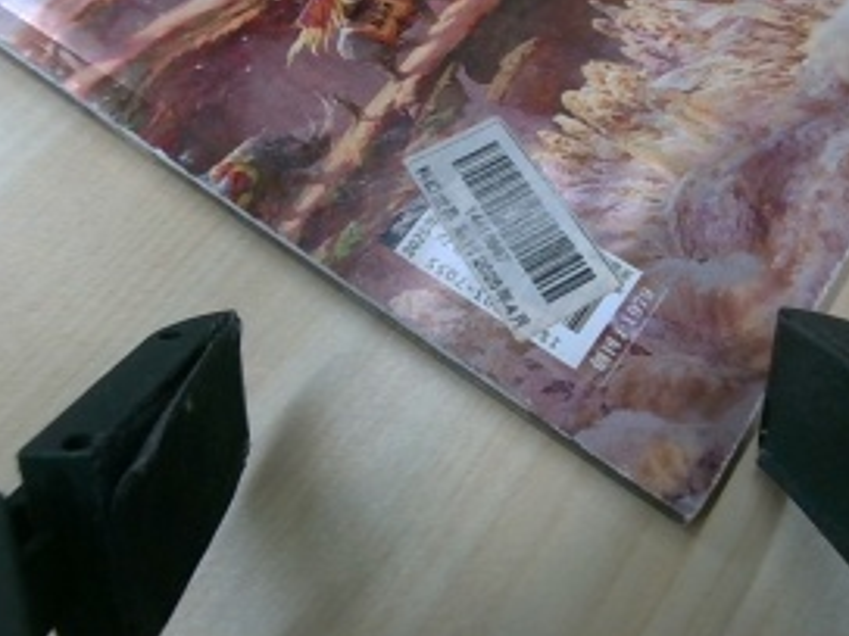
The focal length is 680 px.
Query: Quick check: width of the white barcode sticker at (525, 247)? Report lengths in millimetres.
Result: Around 20 mm across.
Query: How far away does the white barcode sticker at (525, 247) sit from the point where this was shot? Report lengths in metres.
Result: I'd estimate 0.12 m.
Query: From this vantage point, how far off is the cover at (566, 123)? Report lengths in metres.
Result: Around 0.12 m.
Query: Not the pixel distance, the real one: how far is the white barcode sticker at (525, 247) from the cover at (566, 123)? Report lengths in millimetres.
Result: They're about 27 mm apart.
